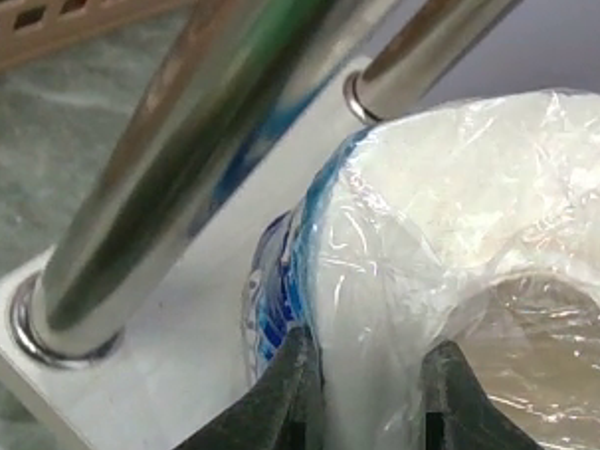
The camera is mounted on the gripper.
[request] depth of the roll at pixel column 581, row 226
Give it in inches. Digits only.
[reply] 5.6
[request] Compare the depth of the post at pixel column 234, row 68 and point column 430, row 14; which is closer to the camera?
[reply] post at pixel column 234, row 68
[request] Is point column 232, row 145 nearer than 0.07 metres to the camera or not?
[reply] No
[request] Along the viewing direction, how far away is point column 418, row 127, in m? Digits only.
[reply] 0.150
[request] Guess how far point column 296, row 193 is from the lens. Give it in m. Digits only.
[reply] 0.283
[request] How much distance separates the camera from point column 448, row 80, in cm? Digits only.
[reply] 39.6
